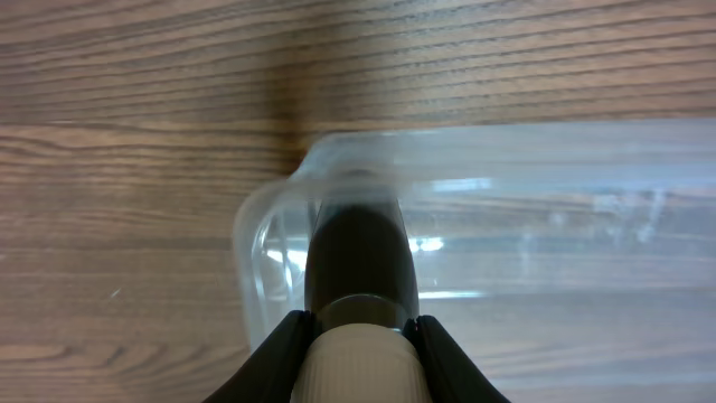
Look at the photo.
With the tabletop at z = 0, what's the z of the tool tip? roughly 0.125 meters
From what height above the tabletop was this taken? roughly 0.199 meters
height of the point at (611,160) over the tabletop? roughly 0.000 meters
